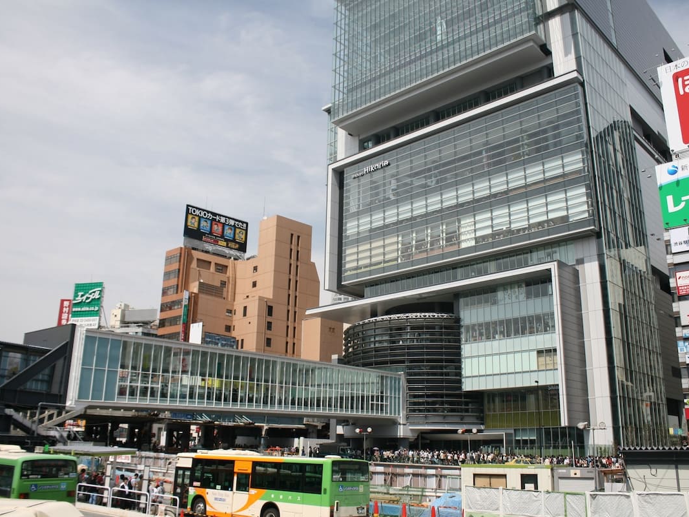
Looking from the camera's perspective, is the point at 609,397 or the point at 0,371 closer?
the point at 0,371

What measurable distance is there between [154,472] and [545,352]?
45.3 meters

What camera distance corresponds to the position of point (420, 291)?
79.8 meters

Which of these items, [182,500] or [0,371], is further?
[0,371]

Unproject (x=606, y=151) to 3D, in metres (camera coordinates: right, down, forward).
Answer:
(31.14, -12.72, 73.62)

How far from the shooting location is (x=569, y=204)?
69156 mm

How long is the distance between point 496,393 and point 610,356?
45.5ft

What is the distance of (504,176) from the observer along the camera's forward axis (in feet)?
248

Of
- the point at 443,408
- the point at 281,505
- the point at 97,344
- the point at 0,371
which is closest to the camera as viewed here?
the point at 281,505

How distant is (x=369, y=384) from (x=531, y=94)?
40364 mm

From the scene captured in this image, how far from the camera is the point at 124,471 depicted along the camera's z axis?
36.3 m

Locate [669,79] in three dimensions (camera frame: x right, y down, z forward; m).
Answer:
(35.06, -19.30, 66.63)

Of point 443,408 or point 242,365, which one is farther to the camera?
point 443,408

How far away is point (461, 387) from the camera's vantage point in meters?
74.4

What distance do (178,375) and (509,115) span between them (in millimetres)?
50029

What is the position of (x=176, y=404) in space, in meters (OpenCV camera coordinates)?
(-15.32, 13.29, 56.29)

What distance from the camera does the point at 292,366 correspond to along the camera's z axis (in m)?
67.5

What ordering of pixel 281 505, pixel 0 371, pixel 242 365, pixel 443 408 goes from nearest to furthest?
pixel 281 505, pixel 0 371, pixel 242 365, pixel 443 408

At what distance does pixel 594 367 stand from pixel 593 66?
37.1 m

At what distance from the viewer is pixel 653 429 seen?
228ft

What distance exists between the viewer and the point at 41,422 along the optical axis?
46353mm

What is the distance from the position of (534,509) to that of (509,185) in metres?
58.8

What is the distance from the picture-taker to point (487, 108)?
78193 mm
